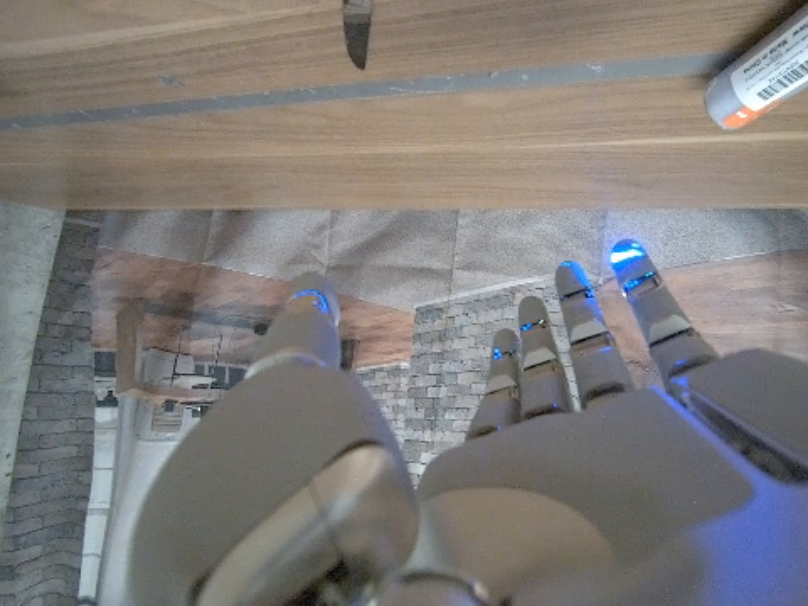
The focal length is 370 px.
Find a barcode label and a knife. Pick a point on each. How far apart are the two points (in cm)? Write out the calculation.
Barcode label: pixel (793, 59), depth ≈ 20.8 cm
Knife: pixel (359, 47), depth ≈ 26.5 cm
Offset across the image ≈ 25.9 cm
Depth offset = 26.5 − 20.8 = 5.7 cm
Total distance = √(offset across the image² + depth offset²) = √(25.9² + 5.7²) = 26.5 cm
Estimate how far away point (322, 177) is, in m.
0.49
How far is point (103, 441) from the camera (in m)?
0.69
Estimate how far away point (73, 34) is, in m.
0.27
